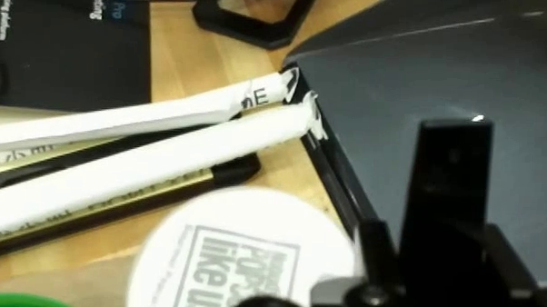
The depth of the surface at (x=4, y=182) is 13.0 inches.
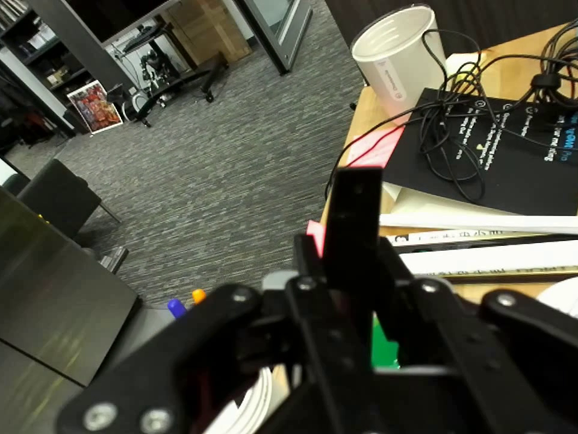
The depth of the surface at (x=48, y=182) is 87.2 inches.
